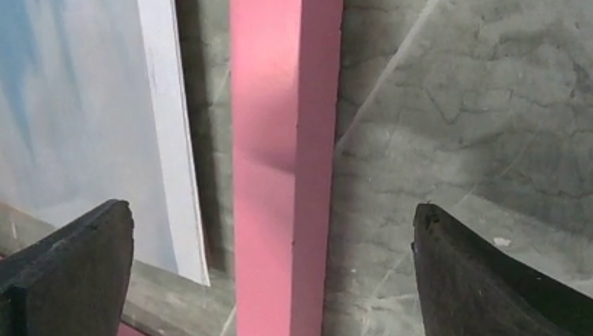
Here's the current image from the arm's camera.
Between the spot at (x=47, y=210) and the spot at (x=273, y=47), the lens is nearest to the spot at (x=273, y=47).
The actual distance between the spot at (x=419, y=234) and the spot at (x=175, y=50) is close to 9.3 centimeters.
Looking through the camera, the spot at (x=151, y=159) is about 22.1 centimeters away.
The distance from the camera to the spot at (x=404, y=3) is 14.8 centimeters.
